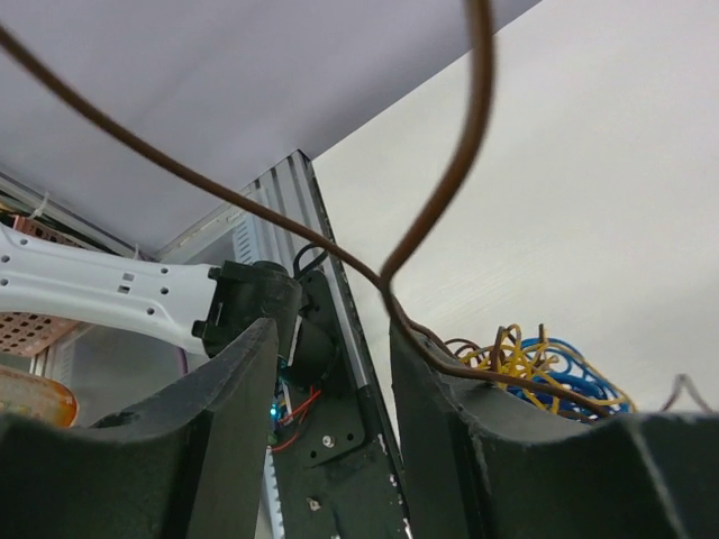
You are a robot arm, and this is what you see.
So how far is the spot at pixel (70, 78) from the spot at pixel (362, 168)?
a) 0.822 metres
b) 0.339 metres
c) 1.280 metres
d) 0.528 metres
b
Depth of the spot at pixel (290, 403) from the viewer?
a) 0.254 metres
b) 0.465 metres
b
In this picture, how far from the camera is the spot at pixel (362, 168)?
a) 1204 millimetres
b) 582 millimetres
b
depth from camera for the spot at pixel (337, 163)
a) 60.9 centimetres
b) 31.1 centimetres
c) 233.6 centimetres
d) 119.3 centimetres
a
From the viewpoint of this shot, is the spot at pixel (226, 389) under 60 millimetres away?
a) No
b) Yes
a
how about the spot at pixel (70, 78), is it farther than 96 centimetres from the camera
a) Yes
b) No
b
